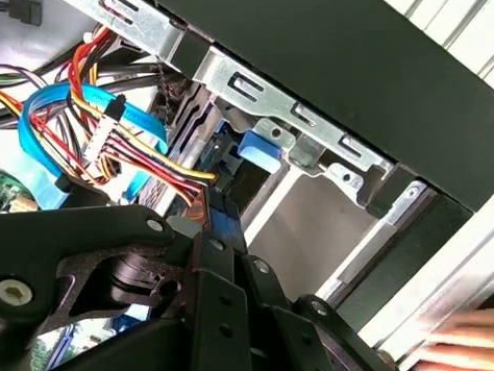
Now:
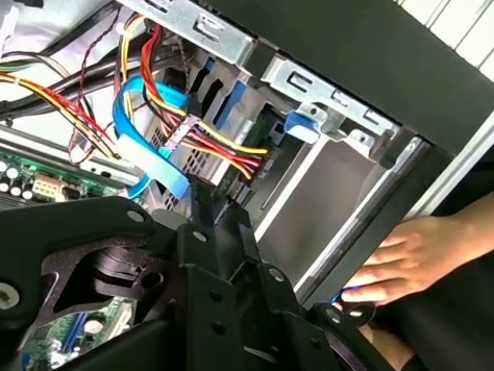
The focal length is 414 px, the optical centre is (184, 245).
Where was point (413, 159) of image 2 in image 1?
[414, 210]
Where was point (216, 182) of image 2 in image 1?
[161, 212]
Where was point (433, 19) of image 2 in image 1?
[484, 73]
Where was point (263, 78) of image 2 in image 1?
[195, 78]
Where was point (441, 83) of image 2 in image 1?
[446, 109]
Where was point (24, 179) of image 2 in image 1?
[5, 199]
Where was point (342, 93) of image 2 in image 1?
[306, 108]
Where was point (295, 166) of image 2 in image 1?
[260, 202]
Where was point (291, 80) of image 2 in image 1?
[234, 84]
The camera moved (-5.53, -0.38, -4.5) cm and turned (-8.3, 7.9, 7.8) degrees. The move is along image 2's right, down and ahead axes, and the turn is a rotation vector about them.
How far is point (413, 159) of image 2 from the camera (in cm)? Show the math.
In image 1: (414, 210)
Lens distortion: small
With the camera's turn undone = (414, 210) rotated by (8.3, -7.9, -7.8) degrees = (339, 126)
Parallax in x = 339 - 413 = -74 px
Pixels from centre = 339 - 184 = 155 px
Depth = (focal length × move right - pixels from centre × move ahead) / parallax = (414 × (-5.53) - 155 × (-4.5)) / (-74) = (-2289.42 - (-697.5)) / (-74) = -1591.92 / (-74) = 21.5 cm
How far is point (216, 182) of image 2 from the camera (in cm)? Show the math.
In image 1: (161, 212)
Lens distortion: small
With the camera's turn undone = (161, 212) rotated by (8.3, -7.9, -7.8) degrees = (93, 157)
Parallax in x = 93 - 216 = -123 px
Pixels from centre = 93 - 184 = -91 px
Depth = (focal length × move right - pixels from centre × move ahead) / parallax = (414 × (-5.53) - (-91) × (-4.5)) / (-123) = (-2289.42 - 409.5) / (-123) = -2698.92 / (-123) = 21.9 cm
